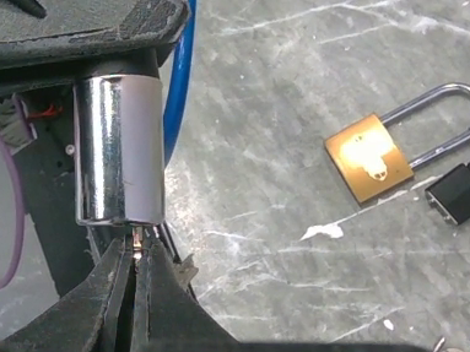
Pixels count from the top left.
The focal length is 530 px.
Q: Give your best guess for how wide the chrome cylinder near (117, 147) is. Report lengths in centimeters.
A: About 2.4 cm, judging by the image.
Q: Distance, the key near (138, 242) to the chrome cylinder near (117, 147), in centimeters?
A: Somewhere around 2.5 cm.
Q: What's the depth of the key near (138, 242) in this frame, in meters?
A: Approximately 0.136 m.
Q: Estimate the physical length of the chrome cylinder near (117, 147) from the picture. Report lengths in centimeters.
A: Roughly 4.0 cm at its longest.
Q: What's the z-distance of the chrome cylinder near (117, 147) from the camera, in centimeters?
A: The camera is 14.0 cm from the chrome cylinder near (117, 147).
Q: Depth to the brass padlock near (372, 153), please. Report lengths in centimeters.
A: 40.4 cm from the camera.
